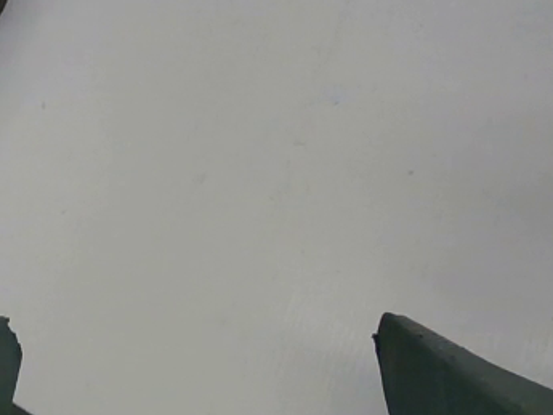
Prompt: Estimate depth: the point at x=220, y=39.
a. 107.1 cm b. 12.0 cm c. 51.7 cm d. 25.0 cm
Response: c

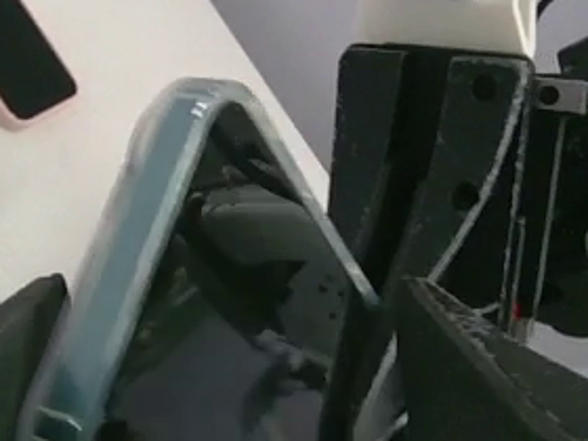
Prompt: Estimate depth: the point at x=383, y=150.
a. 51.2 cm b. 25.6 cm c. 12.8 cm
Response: b

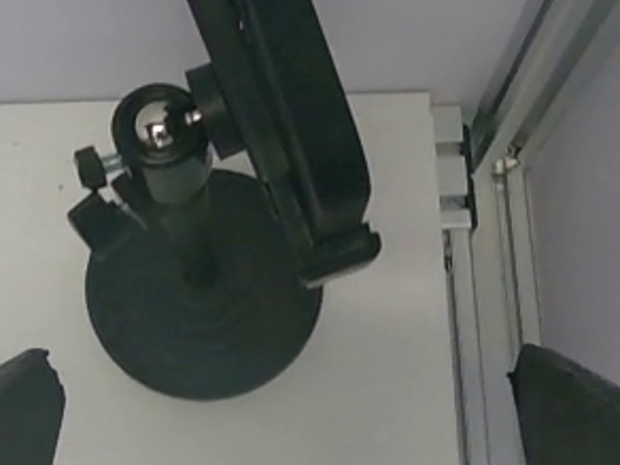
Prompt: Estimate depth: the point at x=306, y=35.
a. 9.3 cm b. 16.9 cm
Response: b

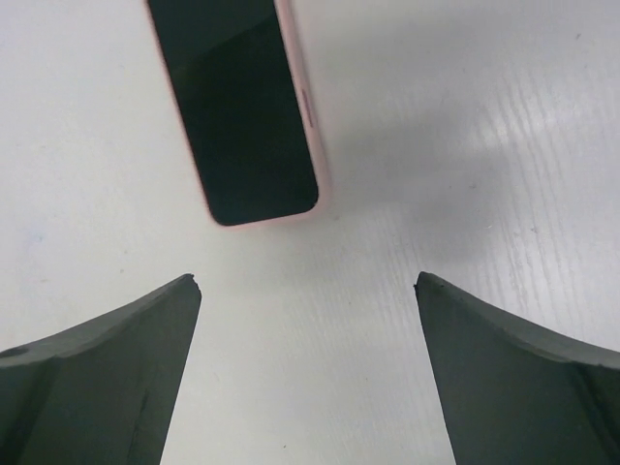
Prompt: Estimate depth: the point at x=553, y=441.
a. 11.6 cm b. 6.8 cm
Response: b

